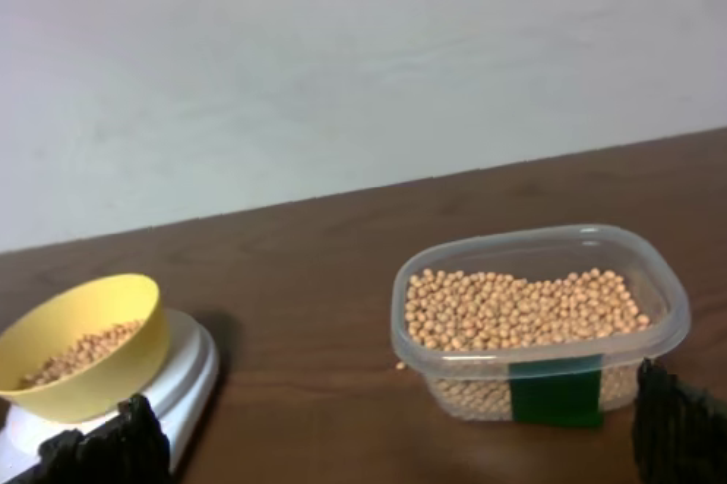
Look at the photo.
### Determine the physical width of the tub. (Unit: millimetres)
152 millimeters

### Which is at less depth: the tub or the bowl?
The tub

